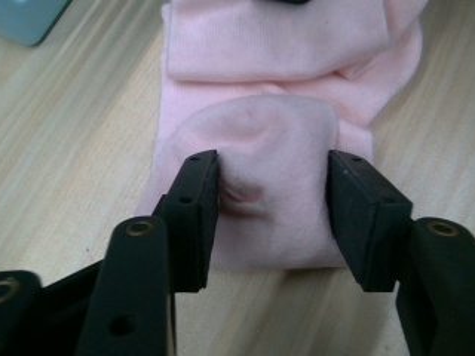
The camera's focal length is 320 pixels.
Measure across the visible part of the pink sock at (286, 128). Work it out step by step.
Physical size: about 7.4 cm
Edges: (160, 112), (369, 140)
Size in pixels = sqrt((369 - 160)^2 + (140 - 112)^2) = 211 px
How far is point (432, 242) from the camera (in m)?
0.062
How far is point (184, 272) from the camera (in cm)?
7.3
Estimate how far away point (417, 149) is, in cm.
11.3
